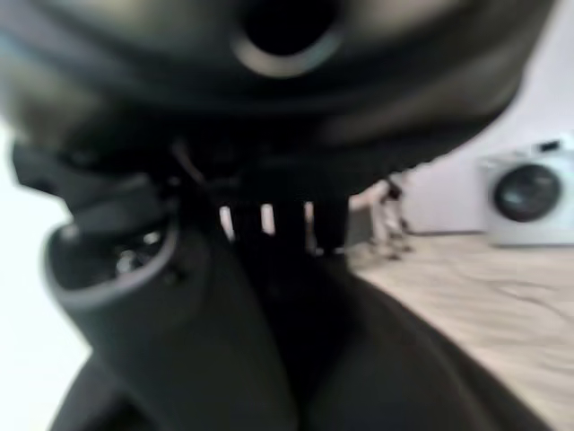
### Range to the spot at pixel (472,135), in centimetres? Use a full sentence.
In camera coordinates, the spot at pixel (472,135) has a depth of 6.3 cm.

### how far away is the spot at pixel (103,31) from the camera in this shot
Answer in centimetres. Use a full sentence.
The distance between the lens and the spot at pixel (103,31) is 3.9 cm.

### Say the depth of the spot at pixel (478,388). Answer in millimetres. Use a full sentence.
The depth of the spot at pixel (478,388) is 78 mm.

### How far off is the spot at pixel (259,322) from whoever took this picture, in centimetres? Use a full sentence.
The distance from the camera to the spot at pixel (259,322) is 7.2 cm.

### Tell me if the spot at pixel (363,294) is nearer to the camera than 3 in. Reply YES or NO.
NO.

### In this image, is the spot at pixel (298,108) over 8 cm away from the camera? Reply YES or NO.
NO.

